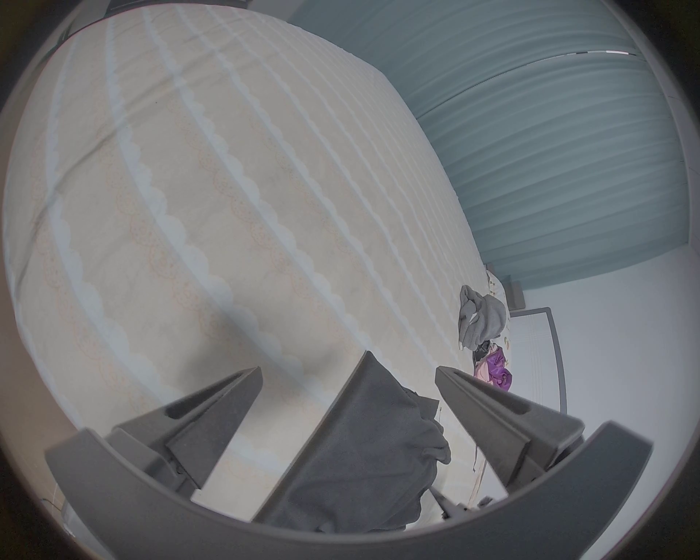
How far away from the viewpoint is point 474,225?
4.356ft

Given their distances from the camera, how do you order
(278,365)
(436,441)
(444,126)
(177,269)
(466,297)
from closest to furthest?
(177,269), (278,365), (436,441), (466,297), (444,126)

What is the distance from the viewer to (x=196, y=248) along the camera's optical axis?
11.5 centimetres

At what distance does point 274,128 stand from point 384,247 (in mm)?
220

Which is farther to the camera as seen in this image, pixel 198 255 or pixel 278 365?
pixel 278 365

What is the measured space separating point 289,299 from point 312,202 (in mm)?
112

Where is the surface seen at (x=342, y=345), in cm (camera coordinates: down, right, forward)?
(6.8, -0.7, 19.2)

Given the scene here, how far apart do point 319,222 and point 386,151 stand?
0.317 m

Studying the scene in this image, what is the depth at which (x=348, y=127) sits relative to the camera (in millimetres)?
292

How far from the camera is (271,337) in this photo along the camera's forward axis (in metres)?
0.143

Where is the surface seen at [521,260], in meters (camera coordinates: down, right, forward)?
(-0.165, 1.471, 1.260)

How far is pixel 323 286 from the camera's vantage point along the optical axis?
0.190 meters

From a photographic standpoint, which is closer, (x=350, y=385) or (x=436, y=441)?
(x=350, y=385)

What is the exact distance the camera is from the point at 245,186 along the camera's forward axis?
14.9 cm

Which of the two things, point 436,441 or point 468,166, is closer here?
point 436,441

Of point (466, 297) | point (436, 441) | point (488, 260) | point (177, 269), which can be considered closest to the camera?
point (177, 269)

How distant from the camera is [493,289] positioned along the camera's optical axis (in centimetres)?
108.6

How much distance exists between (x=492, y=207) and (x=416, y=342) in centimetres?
146.7

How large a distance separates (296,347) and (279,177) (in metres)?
0.170

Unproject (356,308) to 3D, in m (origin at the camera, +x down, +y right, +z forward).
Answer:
(0.033, 0.008, 0.216)

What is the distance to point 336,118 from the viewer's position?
274 millimetres

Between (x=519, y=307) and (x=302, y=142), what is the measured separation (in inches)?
72.51

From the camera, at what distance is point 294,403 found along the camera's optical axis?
0.461 feet
